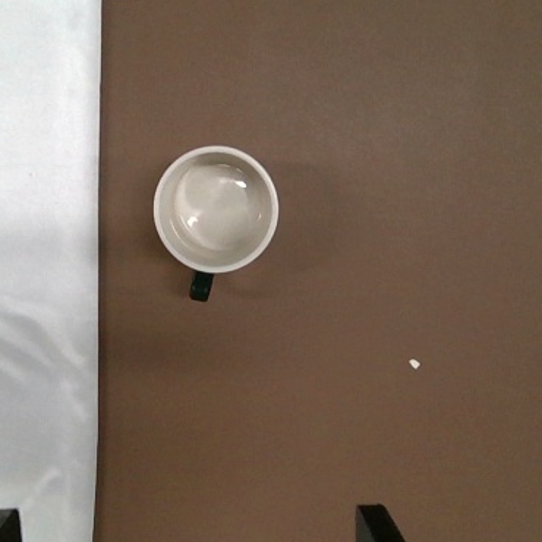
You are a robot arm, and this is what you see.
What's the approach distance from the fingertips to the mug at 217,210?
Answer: Counting only the direction the gripper points, the mug at 217,210 is ahead of the jaw tips by 36.5 centimeters.
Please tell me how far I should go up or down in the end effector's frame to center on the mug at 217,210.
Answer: The up/down move of the end effector in its own frame that lines it up with the mug at 217,210 is 10.7 centimeters up.
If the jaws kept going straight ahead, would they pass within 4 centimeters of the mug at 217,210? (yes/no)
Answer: no
